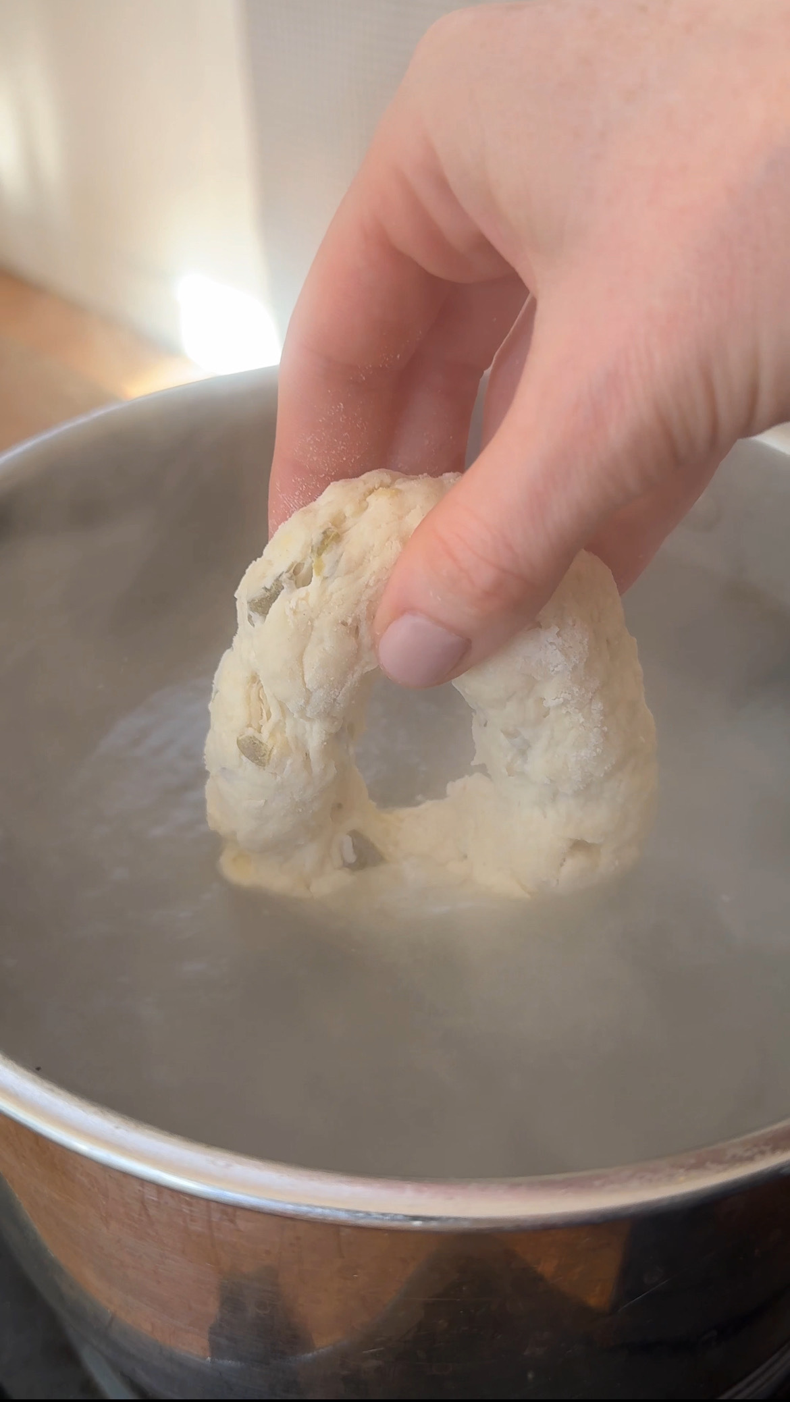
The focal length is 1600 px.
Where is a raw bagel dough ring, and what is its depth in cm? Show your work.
Position in the image: (514, 698)
Edge pixels: (219, 665), (653, 791)
Apparent size = √((653 - 219)² + (791 - 665)²) = 452 px
Actual size ≈ 8.3 cm
Depth = focal length × actual size / apparent size = 1600 × 8.3 / 452 = 29.4 cm
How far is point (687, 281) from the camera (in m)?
0.22
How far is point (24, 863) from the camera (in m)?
0.34
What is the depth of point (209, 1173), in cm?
22.2
